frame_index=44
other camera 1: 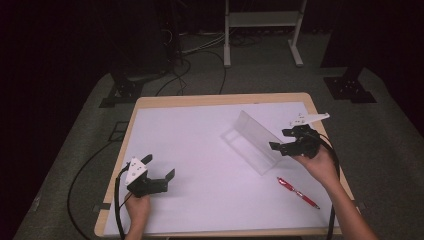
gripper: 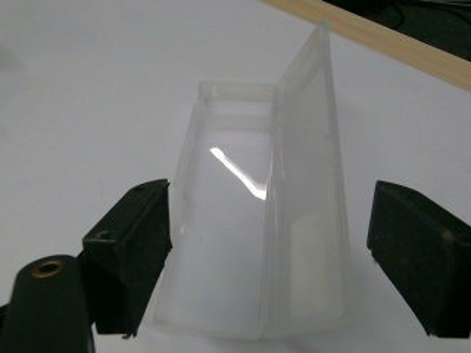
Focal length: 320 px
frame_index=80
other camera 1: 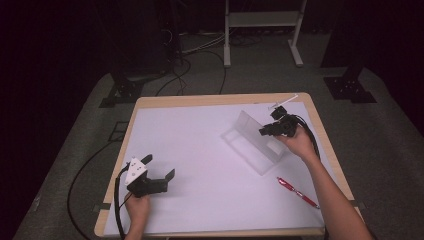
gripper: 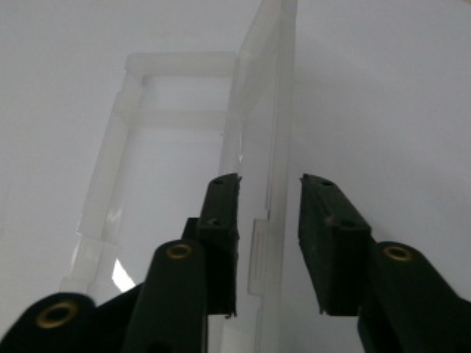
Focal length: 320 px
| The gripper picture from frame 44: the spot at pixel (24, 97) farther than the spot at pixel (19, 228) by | 3.3 in. |
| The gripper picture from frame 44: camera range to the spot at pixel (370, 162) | 10.4 in. |
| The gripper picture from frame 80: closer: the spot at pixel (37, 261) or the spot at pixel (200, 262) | The spot at pixel (200, 262). |
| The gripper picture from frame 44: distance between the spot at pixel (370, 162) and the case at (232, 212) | 4.8 in. |
